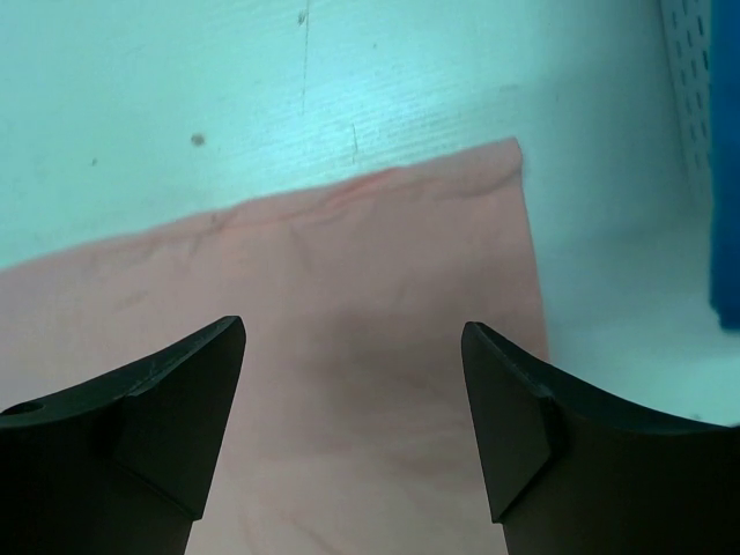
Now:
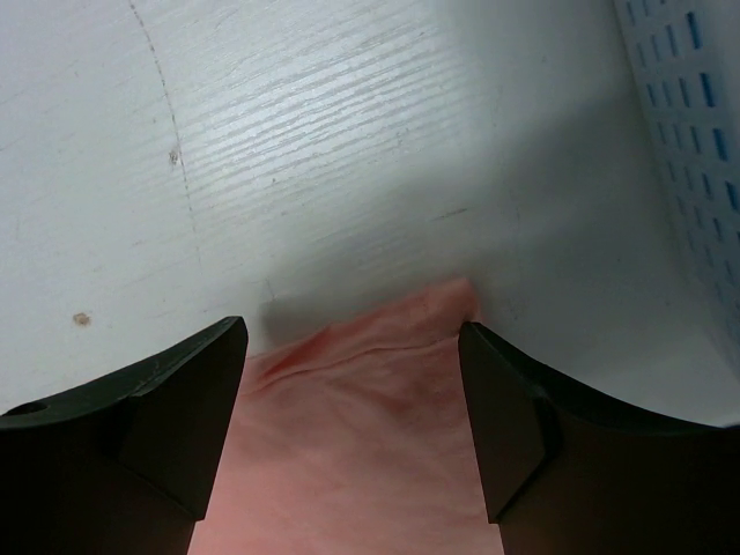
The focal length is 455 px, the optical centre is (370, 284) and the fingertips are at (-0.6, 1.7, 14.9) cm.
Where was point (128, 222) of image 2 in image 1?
[254, 65]
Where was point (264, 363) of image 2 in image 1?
[337, 192]
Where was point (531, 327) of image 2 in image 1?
[561, 190]
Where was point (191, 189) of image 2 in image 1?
[310, 44]
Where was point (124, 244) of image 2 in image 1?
[246, 82]
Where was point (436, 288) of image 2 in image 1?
[488, 147]
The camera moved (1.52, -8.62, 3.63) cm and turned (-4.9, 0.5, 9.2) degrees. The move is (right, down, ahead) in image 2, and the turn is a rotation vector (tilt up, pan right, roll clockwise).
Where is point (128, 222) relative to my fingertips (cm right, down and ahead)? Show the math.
In image 1: (254, 65)
Lens distortion: small
Corrected for the turn = (254, 65) rotated by (4.9, -0.5, -9.2) degrees = (206, 38)
Shift in y = 38 - 222 = -184 px
Pixels from centre = 38 - 284 = -246 px
Depth = (focal length * move down - pixels from centre * move ahead) / shift = (455 * (-8.62) - (-246) * 3.63) / (-184) = (-3922.1 - (-892.98)) / (-184) = -3029.12 / (-184) = 16.5 cm
Right of the camera = (x - centre x) * depth / focal length = (128 - 370) * 16.5 / 455 = -8.8 cm
Down from the camera = (y - centre y) * depth / focal length = (222 - 284) * 16.5 / 455 = -2.2 cm
Offset = (right, down, depth) - fingertips = (-8.8, -2.2, 16.5) - (-0.6, 1.7, 14.9) = (-8.2, -3.9, 1.6) cm
Is that point where the fingertips would close? no
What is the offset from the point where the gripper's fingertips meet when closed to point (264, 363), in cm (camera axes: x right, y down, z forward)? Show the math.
In image 1: (337, 192)
Lens distortion: small
Corrected for the turn = (337, 192) rotated by (4.9, -0.5, -9.2) degrees = (315, 158)
Shift in y = 158 - 363 = -205 px
Pixels from centre = 158 - 284 = -126 px
Depth = (focal length * move down - pixels from centre * move ahead) / shift = (455 * (-8.62) - (-126) * 3.63) / (-205) = (-3922.1 - (-457.38)) / (-205) = -3464.72 / (-205) = 16.9 cm
Right of the camera = (x - centre x) * depth / focal length = (264 - 370) * 16.9 / 455 = -3.9 cm
Down from the camera = (y - centre y) * depth / focal length = (363 - 284) * 16.9 / 455 = 2.9 cm
Offset = (right, down, depth) - fingertips = (-3.9, 2.9, 16.9) - (-0.6, 1.7, 14.9) = (-3.3, 1.2, 2.0) cm
Is that point where the fingertips would close? no
